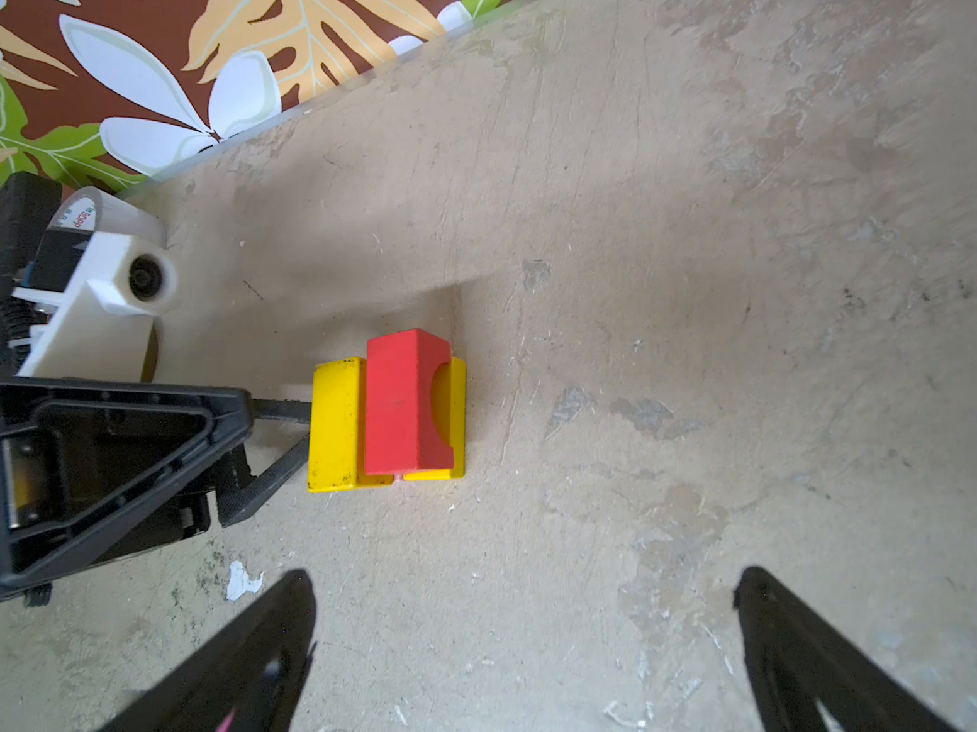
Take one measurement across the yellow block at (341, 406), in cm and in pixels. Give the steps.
Physical size ≈ 5.8 cm
Edges: (336, 361), (351, 488)
Apparent size = √((351 − 336)² + (488 − 361)²) = 128 px
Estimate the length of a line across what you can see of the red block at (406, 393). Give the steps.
Physical size ≈ 6.0 cm
Edges: (405, 331), (409, 472)
Apparent size = √((409 − 405)² + (472 − 331)²) = 141 px
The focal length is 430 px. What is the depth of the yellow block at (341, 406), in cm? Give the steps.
Distance from the camera = focal length × physical size / apparent size = 430 × 5.8 / 128 = 19.5 cm
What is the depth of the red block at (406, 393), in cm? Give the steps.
Distance from the camera = focal length × physical size / apparent size = 430 × 6.0 / 141 = 18.3 cm
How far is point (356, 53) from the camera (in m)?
0.347
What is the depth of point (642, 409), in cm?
19.5
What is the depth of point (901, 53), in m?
0.188
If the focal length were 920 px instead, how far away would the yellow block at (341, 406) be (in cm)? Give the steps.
Distance from the camera = focal length × physical size / apparent size = 920 × 5.8 / 128 = 41.7 cm
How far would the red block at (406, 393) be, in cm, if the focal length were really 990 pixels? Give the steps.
Distance from the camera = focal length × physical size / apparent size = 990 × 6.0 / 141 = 42.1 cm
